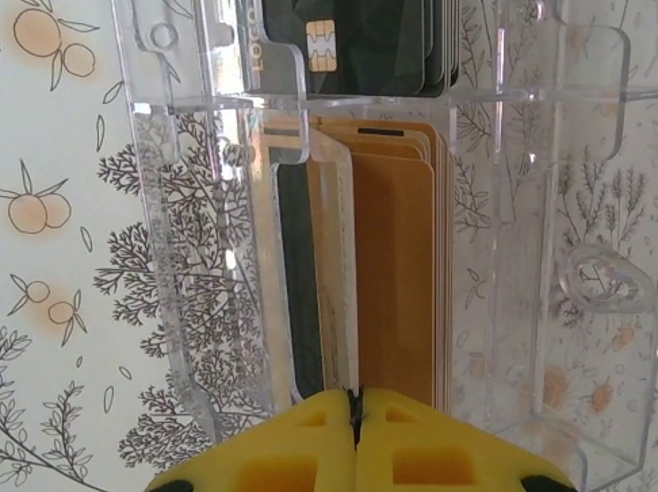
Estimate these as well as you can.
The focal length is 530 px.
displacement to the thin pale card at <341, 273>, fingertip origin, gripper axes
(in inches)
left by 0.1 inches, then up by 0.2 inches, then forward by 1.6 inches
